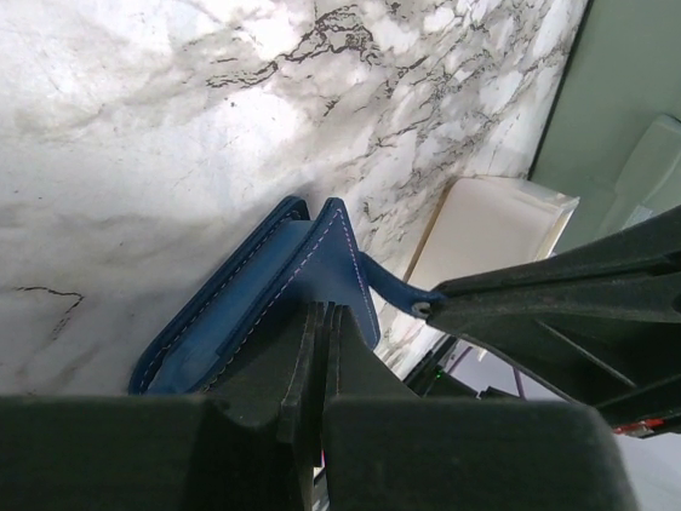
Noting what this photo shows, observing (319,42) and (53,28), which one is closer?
(53,28)

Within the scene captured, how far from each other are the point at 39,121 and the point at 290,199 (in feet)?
0.254

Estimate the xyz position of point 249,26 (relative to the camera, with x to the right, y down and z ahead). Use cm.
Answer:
(-1.9, -4.8, 10.0)

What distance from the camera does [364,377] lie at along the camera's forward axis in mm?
87

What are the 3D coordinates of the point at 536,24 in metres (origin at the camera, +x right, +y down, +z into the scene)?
(0.115, -0.136, 0.275)

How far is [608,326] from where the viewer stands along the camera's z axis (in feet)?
0.562

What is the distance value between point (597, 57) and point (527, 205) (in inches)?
8.45

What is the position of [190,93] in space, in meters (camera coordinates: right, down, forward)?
(-0.030, -0.033, 0.096)

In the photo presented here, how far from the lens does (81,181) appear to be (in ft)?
0.280

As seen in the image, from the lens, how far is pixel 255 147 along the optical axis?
120mm

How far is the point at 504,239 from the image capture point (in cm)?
25.5

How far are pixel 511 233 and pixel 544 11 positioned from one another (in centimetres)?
13.7

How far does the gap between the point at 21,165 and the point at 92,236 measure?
2.1 cm

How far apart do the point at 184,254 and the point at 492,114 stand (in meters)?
0.232

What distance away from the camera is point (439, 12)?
167 mm

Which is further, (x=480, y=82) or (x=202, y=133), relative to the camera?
(x=480, y=82)

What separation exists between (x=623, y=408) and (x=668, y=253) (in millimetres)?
65

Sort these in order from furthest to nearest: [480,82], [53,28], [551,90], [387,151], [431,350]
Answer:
[431,350] > [551,90] > [480,82] > [387,151] > [53,28]

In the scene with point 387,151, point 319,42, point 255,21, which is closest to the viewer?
point 255,21

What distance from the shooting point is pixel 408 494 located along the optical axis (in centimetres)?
3.0

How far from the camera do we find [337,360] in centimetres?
9.5

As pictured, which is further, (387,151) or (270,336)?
(387,151)

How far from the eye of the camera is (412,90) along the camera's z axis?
179 mm
